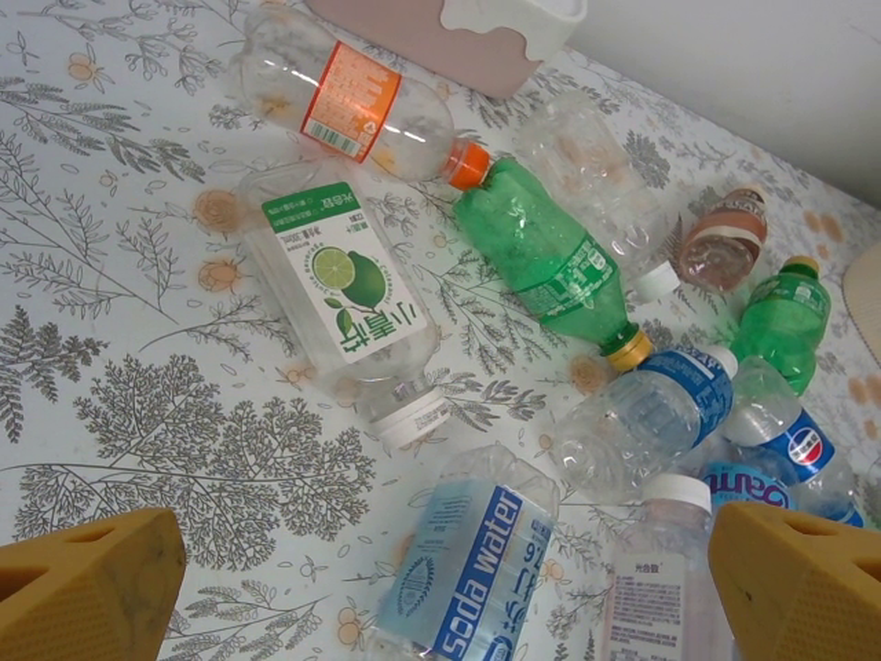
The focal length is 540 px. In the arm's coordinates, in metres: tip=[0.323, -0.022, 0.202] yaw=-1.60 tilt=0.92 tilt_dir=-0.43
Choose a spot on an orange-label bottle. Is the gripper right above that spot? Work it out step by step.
Orange-label bottle: at (353, 103)
Going straight down, the gripper lands at: (261, 545)
Gap right in the picture: about 0.018 m
Gap up in the picture: about 0.232 m
Picture right, in the arm's axes = (cos(yaw), sin(yaw)) = (cos(-1.60), sin(-1.60)) = (-0.029, -1.000)
Picture up, in the arm's axes = (-sin(yaw), cos(yaw)) = (1.000, -0.029)
Move = gap right * picture right + gap up * picture up = 0.018 * (-0.029, -1.000) + 0.232 * (1.000, -0.029) = (0.231, -0.025) m
Target = tip + move = (0.323, -0.022) + (0.231, -0.025) = (0.554, -0.047) m
Distance to move = sqrt(0.231^2 + (-0.025)^2) = 0.232 m
Lined up (within 0.02 m)? 0.232 >= 0.02, so no
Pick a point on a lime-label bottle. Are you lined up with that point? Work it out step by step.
Lime-label bottle: at (344, 284)
Going straight down, the gripper lands at: (261, 545)
Gap right in the picture: about 0.022 m
Gap up in the picture: about 0.124 m
Picture right, in the arm's axes = (cos(yaw), sin(yaw)) = (cos(-1.60), sin(-1.60)) = (-0.029, -1.000)
Picture up, in the arm's axes = (-sin(yaw), cos(yaw)) = (1.000, -0.029)
Move = gap right * picture right + gap up * picture up = 0.022 * (-0.029, -1.000) + 0.124 * (1.000, -0.029) = (0.123, -0.026) m
Target = tip + move = (0.323, -0.022) + (0.123, -0.026) = (0.446, -0.048) m
Distance to move = sqrt(0.123^2 + (-0.026)^2) = 0.126 m
Lined up (within 0.02 m)? 0.126 >= 0.02, so no
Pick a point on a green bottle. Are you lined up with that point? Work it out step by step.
Green bottle: at (543, 255)
Going straight down, the gripper lands at: (261, 545)
Gap right in the picture: about 0.146 m
Gap up in the picture: about 0.167 m
Picture right, in the arm's axes = (cos(yaw), sin(yaw)) = (cos(-1.60), sin(-1.60)) = (-0.029, -1.000)
Picture up, in the arm's axes = (-sin(yaw), cos(yaw)) = (1.000, -0.029)
Move = gap right * picture right + gap up * picture up = 0.146 * (-0.029, -1.000) + 0.167 * (1.000, -0.029) = (0.163, -0.151) m
Target = tip + move = (0.323, -0.022) + (0.163, -0.151) = (0.486, -0.173) m
Distance to move = sqrt(0.163^2 + (-0.151)^2) = 0.222 m
Lined up (within 0.02 m)? 0.222 >= 0.02, so no
